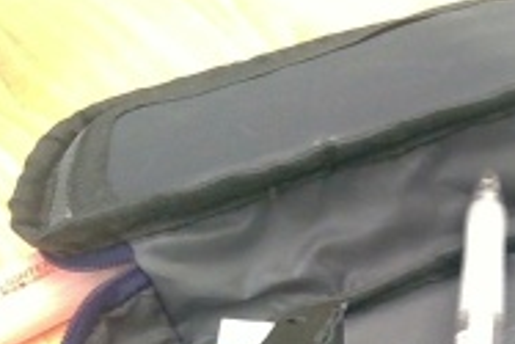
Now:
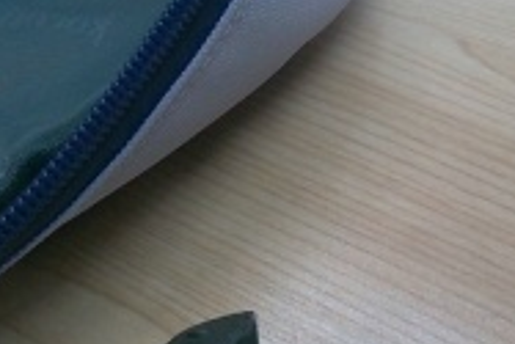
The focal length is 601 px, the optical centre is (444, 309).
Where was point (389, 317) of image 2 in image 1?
out of view
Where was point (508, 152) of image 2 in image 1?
out of view
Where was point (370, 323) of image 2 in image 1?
out of view
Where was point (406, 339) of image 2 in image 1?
out of view
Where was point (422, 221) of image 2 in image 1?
out of view
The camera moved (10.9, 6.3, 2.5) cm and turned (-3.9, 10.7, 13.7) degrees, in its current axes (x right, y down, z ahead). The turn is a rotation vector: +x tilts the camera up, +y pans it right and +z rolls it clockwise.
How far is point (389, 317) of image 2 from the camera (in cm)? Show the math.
Same point in image 1: out of view, so can't triangulate
Estimated depth ≈ 11.3 cm
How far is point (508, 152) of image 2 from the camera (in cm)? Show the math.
Same point in image 1: out of view, so can't triangulate
Estimated depth ≈ 13.2 cm
